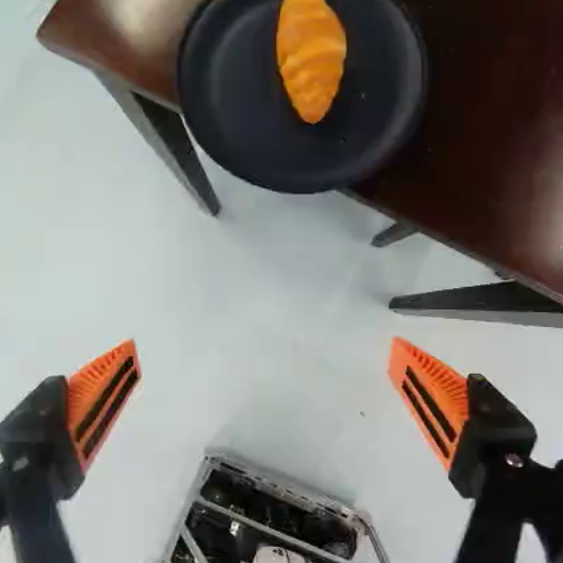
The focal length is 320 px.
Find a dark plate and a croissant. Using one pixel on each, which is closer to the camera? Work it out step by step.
Dark plate: at (232, 118), depth ≈ 33.4 cm
Croissant: at (311, 55), depth ≈ 29.0 cm
Comparison: 29.0 < 33.4
Answer: croissant
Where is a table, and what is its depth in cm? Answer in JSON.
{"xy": [464, 150], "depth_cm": 33.1}
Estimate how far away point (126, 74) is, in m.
0.34
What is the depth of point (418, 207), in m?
0.33
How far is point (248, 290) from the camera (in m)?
1.04
